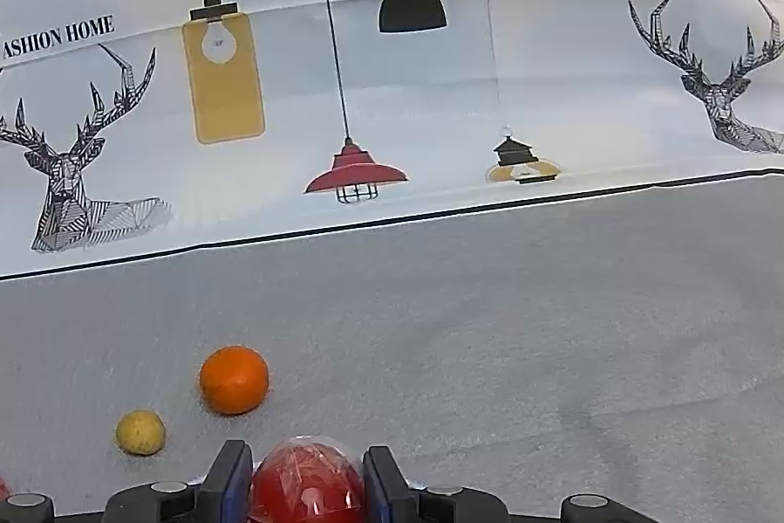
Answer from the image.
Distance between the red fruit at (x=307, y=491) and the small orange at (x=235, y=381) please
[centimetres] 23.6 cm
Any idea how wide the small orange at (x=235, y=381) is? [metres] 0.040 m
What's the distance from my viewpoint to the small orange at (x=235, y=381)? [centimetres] 35.6 cm
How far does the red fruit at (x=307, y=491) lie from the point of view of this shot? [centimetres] 12.4 cm
